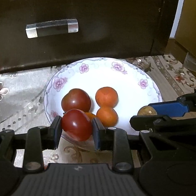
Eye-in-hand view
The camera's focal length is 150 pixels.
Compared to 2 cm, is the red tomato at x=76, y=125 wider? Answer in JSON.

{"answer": true}

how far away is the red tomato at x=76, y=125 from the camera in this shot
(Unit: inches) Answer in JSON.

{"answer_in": 5.5}

